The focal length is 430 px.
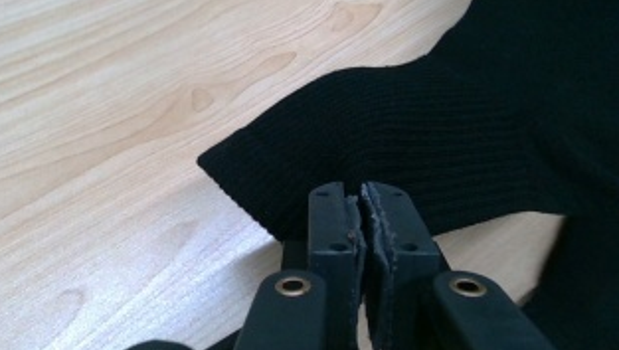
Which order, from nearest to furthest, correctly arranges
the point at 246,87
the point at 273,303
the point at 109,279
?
1. the point at 273,303
2. the point at 109,279
3. the point at 246,87

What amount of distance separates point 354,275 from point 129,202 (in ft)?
0.46

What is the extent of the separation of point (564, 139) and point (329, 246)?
0.459 feet

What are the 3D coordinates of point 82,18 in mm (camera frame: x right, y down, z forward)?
(-129, -88, 246)

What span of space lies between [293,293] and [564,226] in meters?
0.17

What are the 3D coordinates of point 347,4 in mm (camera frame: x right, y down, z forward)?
(23, -102, 263)

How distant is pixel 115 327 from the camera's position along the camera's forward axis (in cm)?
16.1

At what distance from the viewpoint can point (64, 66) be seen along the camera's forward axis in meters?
0.23

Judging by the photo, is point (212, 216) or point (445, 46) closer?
point (212, 216)

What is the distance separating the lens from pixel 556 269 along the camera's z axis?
0.18 m

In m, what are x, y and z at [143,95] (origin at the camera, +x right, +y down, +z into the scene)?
(-0.084, -0.040, 0.220)

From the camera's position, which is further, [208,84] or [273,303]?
[208,84]

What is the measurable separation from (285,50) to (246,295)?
0.14 metres

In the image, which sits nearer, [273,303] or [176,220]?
[273,303]

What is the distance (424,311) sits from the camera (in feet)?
0.24

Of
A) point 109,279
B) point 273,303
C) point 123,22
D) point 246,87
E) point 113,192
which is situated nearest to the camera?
point 273,303

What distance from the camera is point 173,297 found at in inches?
6.62

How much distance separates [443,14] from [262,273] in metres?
0.19

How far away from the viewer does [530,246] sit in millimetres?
186

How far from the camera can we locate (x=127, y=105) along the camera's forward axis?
0.709ft

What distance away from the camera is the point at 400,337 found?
0.259 feet

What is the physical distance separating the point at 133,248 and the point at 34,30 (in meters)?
0.15

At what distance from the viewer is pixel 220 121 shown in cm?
21.3
